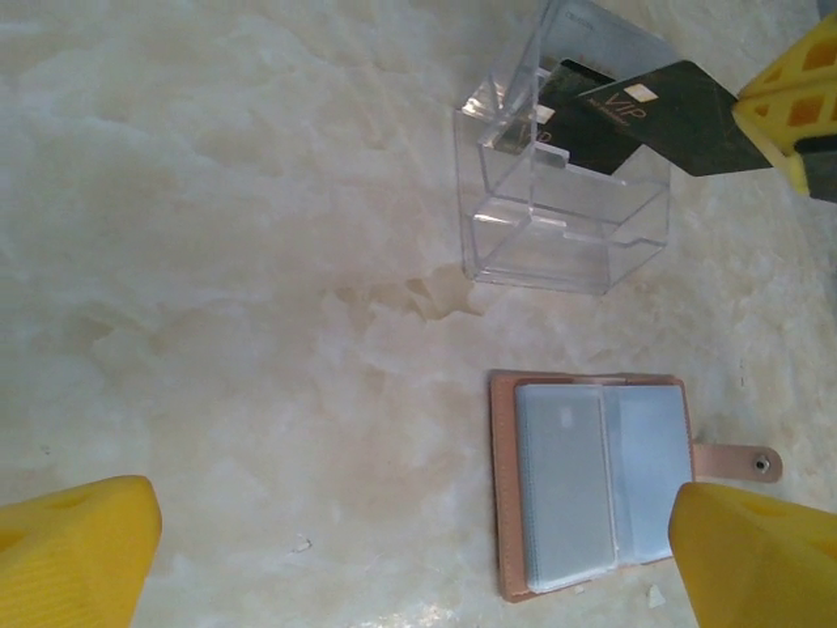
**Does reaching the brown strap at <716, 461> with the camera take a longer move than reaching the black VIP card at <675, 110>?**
Yes

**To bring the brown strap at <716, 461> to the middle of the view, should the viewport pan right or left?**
Right

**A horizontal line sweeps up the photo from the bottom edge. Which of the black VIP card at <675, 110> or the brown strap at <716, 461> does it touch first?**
The brown strap

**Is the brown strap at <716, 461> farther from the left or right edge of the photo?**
Left

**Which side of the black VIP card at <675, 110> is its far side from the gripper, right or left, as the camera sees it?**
Right

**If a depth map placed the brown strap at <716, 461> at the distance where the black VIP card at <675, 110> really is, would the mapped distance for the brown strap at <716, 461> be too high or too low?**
Too low

